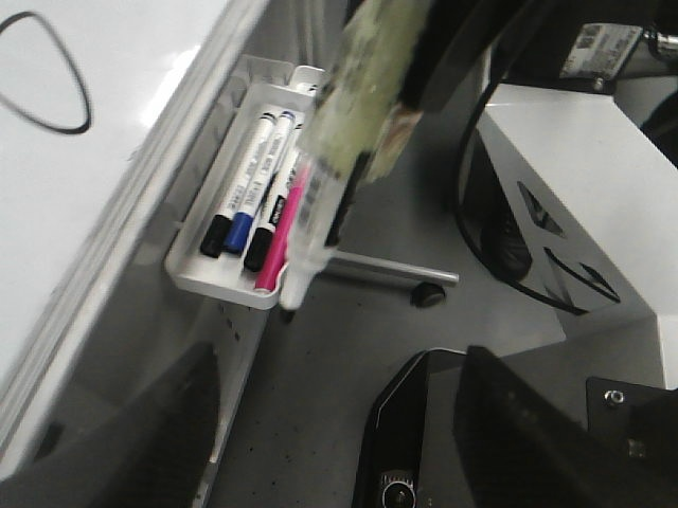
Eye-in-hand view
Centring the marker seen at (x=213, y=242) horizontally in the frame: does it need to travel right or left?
right
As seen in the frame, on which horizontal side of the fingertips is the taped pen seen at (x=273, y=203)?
left
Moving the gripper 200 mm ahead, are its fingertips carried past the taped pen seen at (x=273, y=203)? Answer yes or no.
no
